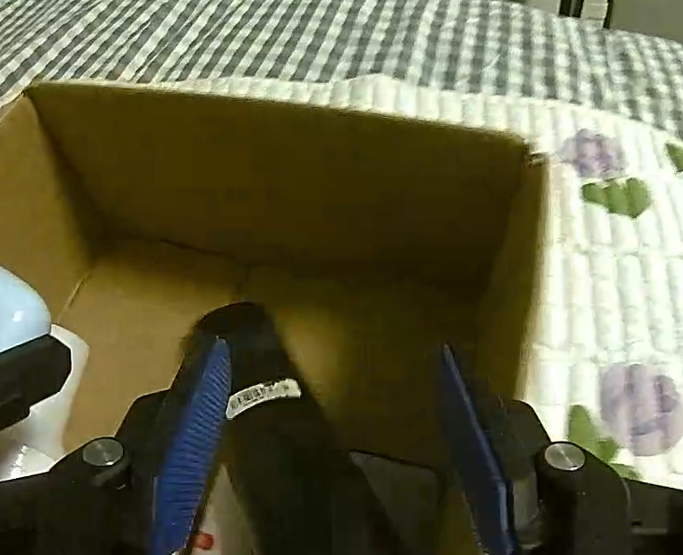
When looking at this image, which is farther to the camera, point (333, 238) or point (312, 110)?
point (333, 238)

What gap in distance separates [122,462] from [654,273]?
266 mm

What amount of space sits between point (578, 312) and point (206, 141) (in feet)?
0.61

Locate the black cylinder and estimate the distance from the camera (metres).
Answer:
(298, 463), 0.175 metres

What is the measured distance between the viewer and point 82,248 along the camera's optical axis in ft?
0.89

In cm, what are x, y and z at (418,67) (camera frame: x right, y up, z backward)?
(5.5, 14.7, -36.4)

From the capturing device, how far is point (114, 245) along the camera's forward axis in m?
0.29

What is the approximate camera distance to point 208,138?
0.20 meters

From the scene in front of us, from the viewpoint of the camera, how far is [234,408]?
0.19 meters

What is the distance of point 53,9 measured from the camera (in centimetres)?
46.4

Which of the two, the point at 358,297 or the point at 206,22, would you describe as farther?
the point at 206,22

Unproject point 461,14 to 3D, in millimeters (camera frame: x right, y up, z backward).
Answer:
(102, 217, -411)

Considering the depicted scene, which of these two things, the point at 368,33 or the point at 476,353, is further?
the point at 368,33

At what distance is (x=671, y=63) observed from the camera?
37.4 centimetres

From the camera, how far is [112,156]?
0.757ft

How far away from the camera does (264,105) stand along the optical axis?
0.18m

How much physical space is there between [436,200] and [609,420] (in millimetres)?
124

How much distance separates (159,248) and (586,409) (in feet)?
0.75
